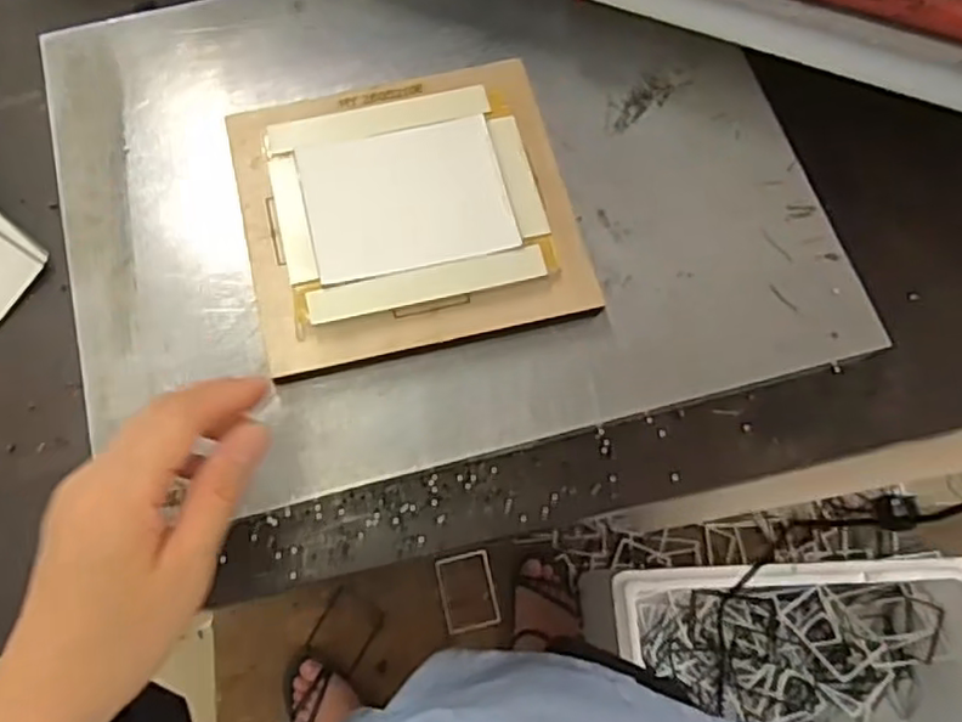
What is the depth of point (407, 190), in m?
0.423
